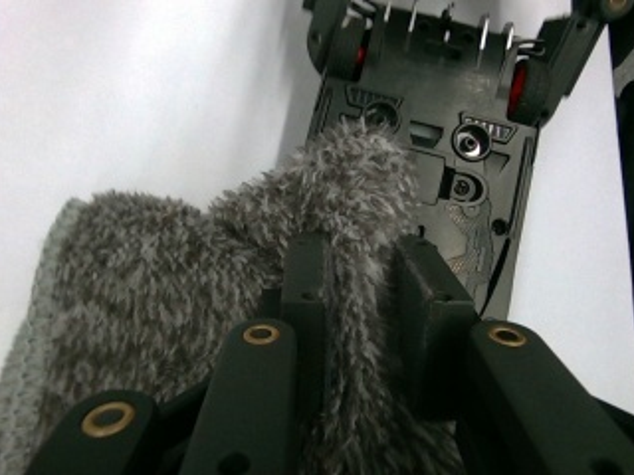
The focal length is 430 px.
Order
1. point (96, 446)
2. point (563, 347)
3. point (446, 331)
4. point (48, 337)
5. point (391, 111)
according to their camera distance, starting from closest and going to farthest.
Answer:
point (96, 446), point (446, 331), point (48, 337), point (391, 111), point (563, 347)

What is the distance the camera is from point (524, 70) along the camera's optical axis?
0.137m

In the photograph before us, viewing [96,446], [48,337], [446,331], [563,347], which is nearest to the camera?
[96,446]

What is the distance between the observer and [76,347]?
0.315ft

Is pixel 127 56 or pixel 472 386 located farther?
pixel 127 56

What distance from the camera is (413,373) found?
7.6 centimetres

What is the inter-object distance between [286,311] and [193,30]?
0.144 m

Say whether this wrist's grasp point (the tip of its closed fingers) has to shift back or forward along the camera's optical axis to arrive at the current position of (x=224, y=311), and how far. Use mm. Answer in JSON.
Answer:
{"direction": "back", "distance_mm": 19}

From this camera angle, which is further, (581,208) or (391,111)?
(581,208)

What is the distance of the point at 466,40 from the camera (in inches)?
5.55

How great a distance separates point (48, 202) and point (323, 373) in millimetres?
121

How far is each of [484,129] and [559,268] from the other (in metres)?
0.064

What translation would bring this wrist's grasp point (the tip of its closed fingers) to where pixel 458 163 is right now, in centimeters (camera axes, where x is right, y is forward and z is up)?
(3.3, 1.8, 3.0)

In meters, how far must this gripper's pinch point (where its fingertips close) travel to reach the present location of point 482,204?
0.038

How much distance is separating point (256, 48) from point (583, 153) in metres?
0.140

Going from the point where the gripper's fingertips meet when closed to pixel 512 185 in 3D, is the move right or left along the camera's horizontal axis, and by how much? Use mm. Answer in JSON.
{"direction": "right", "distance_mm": 50}

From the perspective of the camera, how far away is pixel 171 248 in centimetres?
10.1

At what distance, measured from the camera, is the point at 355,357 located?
79 millimetres

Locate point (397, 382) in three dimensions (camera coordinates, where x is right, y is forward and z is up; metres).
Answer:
(0.015, 0.080, -0.027)

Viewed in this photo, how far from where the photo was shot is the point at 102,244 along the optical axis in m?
0.104

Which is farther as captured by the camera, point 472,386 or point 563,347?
point 563,347

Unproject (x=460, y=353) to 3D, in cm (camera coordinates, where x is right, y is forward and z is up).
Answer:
(2.4, 7.3, -2.0)

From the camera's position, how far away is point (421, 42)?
0.140m

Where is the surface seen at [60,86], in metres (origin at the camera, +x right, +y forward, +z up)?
(-0.094, 0.158, 0.056)

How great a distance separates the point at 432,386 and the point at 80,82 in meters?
0.161

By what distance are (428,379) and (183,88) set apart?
0.140 m

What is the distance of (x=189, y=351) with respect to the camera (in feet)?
0.308
